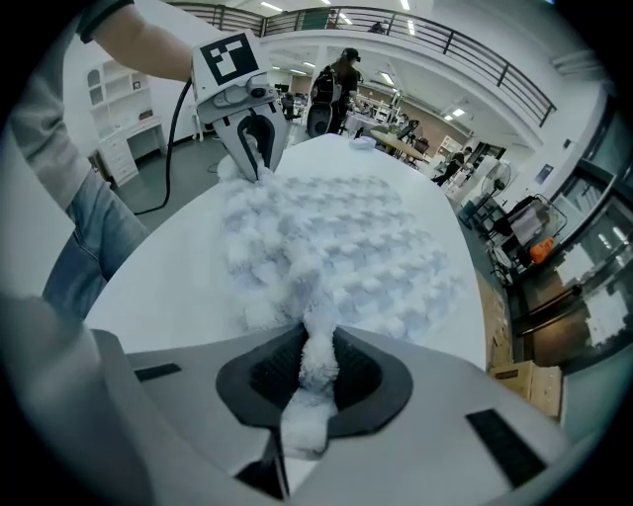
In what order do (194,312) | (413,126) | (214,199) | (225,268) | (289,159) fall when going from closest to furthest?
(194,312) < (225,268) < (214,199) < (289,159) < (413,126)

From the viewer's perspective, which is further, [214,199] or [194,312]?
[214,199]

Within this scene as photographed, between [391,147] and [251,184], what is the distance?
5.141 feet

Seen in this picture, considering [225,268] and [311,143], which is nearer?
[225,268]

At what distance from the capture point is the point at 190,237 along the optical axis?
0.172 metres

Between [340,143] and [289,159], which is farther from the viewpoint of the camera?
[340,143]

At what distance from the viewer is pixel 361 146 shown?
0.516 meters

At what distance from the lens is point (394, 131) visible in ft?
3.412

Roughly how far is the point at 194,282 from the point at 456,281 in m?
0.432

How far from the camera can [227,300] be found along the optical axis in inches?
5.63

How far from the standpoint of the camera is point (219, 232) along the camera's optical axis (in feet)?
0.611

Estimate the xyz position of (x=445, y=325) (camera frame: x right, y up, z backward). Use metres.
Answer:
(0.198, -0.118, -0.178)

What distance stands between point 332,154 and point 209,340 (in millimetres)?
520

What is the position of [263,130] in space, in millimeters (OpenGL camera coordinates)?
(-84, 181, -179)

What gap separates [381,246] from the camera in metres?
0.220

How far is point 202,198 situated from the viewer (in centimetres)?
21.4

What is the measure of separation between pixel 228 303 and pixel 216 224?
0.121 metres

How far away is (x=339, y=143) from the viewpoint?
1.668ft

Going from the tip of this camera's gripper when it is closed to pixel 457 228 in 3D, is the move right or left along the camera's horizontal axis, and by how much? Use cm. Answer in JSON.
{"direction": "right", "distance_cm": 44.8}

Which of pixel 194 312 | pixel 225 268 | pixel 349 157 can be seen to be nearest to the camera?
pixel 194 312

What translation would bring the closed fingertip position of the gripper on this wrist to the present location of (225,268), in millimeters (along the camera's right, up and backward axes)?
(-108, 32, -56)

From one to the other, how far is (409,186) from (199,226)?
1.871ft

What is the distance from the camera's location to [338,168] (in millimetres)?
366

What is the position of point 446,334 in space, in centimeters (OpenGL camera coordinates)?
(19.7, -12.9, -17.0)

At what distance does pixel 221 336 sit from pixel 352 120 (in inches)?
116.32

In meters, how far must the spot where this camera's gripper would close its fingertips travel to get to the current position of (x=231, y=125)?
0.235
